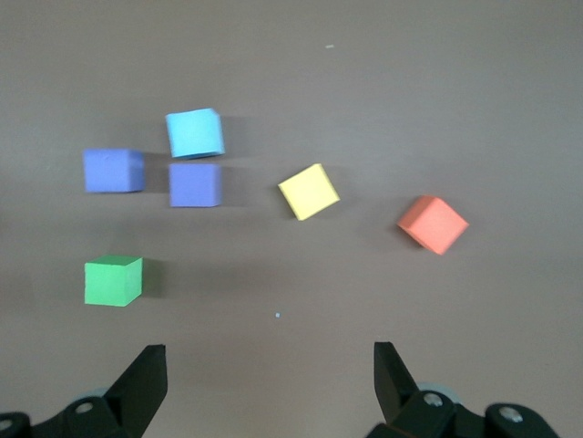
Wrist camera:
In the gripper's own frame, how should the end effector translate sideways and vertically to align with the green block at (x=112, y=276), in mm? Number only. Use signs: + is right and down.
(-249, +61)
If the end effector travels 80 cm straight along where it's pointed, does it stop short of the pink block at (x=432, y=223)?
nope
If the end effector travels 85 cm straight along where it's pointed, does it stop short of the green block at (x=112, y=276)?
nope
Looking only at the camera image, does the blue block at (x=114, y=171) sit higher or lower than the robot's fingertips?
higher
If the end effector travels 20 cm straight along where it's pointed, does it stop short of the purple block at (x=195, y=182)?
yep
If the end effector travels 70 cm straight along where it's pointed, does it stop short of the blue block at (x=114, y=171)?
nope
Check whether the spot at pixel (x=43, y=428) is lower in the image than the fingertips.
yep
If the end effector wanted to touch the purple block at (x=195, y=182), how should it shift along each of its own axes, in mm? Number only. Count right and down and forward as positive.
(-125, -73, +346)
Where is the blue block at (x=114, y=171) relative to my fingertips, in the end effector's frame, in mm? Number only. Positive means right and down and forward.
(-239, -90, +345)
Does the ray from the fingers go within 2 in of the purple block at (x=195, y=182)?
nope
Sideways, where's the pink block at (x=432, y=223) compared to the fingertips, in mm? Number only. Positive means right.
+212
